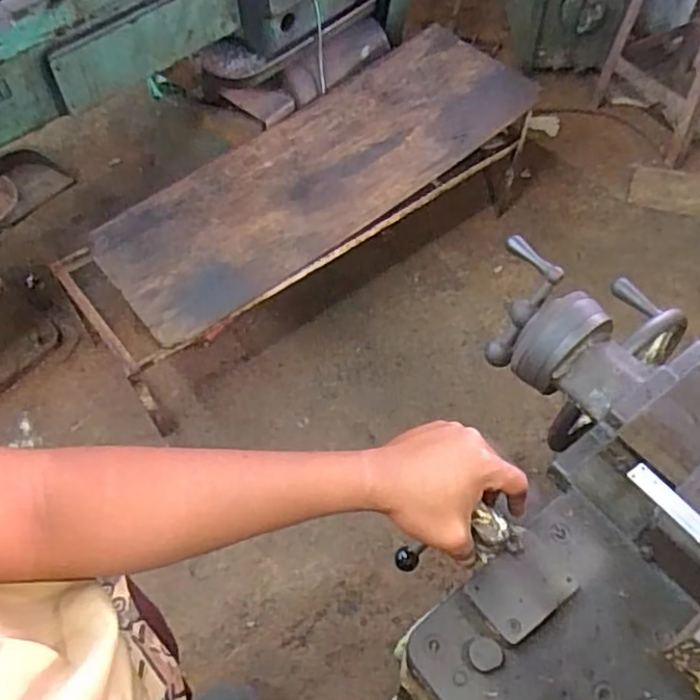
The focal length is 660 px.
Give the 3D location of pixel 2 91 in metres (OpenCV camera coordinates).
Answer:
(-0.756, -0.562, 1.430)

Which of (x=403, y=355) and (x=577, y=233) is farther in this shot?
(x=577, y=233)

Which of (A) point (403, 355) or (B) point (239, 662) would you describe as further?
(A) point (403, 355)

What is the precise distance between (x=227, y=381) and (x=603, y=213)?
4.205 ft

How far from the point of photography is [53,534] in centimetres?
43.7

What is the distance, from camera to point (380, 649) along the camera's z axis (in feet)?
4.44

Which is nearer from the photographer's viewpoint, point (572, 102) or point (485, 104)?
point (485, 104)

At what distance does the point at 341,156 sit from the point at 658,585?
4.827ft

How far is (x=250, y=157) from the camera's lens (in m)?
1.82

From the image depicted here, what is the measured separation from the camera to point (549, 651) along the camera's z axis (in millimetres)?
498

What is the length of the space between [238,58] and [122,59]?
1.227 feet

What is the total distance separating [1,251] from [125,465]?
1.91m

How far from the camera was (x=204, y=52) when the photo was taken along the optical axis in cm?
189.2

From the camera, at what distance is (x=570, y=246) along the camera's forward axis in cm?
206.2

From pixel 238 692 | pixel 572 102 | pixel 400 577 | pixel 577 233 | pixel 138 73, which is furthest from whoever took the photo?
pixel 572 102

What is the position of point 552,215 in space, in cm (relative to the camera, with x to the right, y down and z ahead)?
(63.5, -42.3, 206.6)

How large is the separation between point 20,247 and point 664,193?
2.08 m

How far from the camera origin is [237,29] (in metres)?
1.83

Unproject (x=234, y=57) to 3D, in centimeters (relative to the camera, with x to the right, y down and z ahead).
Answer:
(-33.0, -83.3, 187.3)

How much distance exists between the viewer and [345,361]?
1773 mm

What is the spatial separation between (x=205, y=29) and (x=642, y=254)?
56.10 inches

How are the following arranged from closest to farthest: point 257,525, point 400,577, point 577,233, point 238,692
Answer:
point 257,525 → point 238,692 → point 400,577 → point 577,233

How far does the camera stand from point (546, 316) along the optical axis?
0.63m
